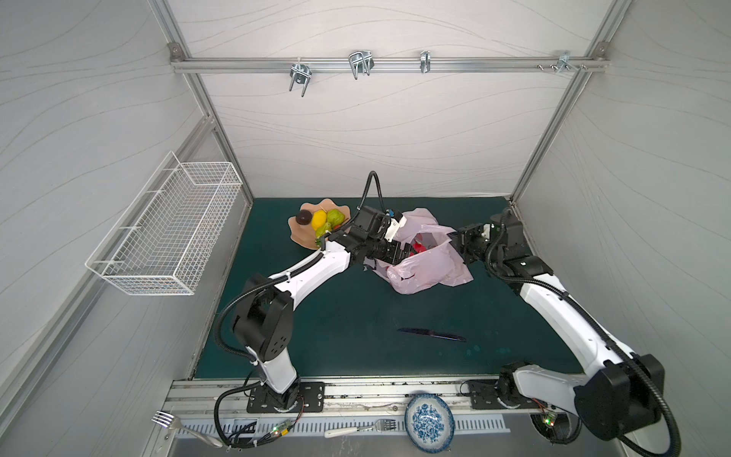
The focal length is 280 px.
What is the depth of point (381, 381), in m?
0.79
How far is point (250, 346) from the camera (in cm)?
47.3
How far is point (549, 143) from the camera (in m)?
1.04
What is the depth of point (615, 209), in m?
0.78
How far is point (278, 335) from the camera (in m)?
0.46
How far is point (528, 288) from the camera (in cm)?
54.3
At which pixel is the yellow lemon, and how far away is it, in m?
(319, 217), 1.106 m
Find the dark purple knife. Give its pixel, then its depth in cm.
(417, 331), 87.2 cm
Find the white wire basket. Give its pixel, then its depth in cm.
(193, 202), 78.6 cm
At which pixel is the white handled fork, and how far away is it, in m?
(381, 424), 0.714 m
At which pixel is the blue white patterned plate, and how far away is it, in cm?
(429, 420), 71.3 cm
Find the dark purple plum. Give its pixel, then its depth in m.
(303, 217), 1.078 m
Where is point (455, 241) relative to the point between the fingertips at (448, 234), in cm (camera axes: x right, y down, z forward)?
-0.1, 1.6, -7.4
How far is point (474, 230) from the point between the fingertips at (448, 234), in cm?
10.5
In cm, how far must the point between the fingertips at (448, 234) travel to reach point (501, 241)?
21.4
